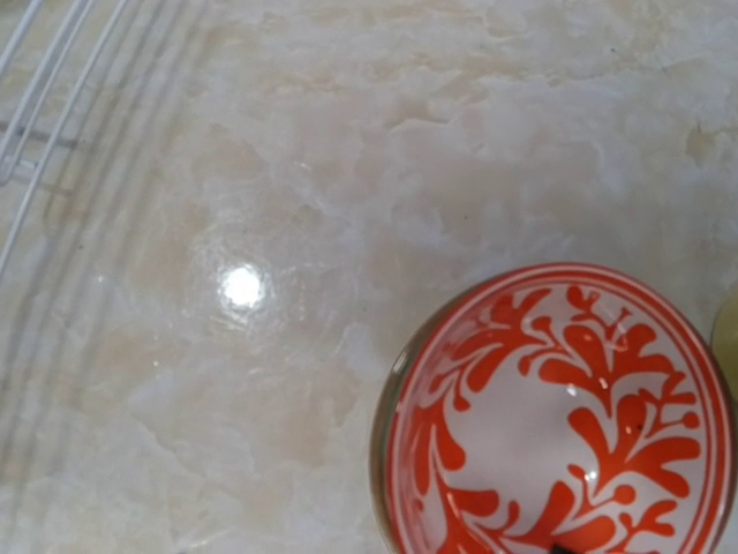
Please tell me the depth of the patterned bowl at (564, 421) as seen from the camera. Tell me briefly.
8 in from the camera.
Please tell me the depth of the surface at (112, 163) as seen from the camera. Tell me briefly.
10 in from the camera.
Please tell me the depth of the surface at (722, 317) as seen from the camera. Tell me briefly.
9 in from the camera.
Please tell me the depth of the surface at (341, 154) as seen from the camera. Tell me briefly.
10 in from the camera.
Please tell me the depth of the surface at (149, 223) as seen from the camera. Tell me briefly.
10 in from the camera.
